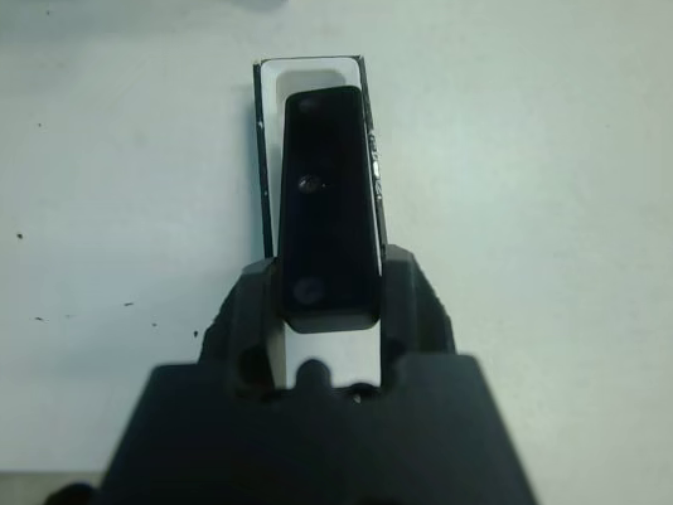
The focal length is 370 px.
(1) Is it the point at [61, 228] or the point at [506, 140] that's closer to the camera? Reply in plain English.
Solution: It looks like the point at [61, 228] is nearer.
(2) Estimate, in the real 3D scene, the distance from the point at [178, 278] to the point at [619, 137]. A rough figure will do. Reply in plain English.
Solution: Around 22 cm.
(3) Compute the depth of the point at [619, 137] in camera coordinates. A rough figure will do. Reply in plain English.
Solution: I'd estimate 19 cm.
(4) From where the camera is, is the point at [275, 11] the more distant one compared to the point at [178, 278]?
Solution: Yes
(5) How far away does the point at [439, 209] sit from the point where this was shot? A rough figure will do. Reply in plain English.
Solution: Around 18 cm.
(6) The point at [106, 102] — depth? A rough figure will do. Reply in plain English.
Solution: It's about 18 cm away.
